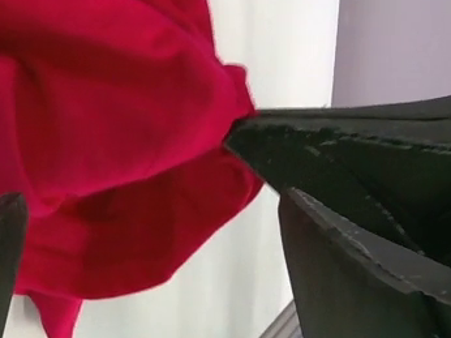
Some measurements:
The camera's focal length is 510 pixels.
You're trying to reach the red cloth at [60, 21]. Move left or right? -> left
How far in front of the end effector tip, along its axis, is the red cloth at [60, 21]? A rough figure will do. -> roughly 2 in
